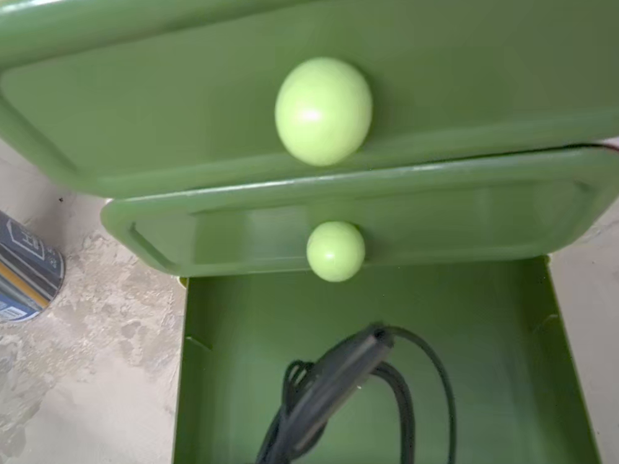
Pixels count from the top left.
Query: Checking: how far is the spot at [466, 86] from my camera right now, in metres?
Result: 0.116 metres.
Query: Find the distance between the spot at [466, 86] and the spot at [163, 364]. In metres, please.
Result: Looks like 0.257 metres.
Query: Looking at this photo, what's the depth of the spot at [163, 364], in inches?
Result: Roughly 11.3 inches.
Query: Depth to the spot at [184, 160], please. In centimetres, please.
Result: It's 13.6 centimetres away.
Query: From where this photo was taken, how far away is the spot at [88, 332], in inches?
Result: I'd say 12.0 inches.
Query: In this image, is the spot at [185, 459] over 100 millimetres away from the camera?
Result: Yep.
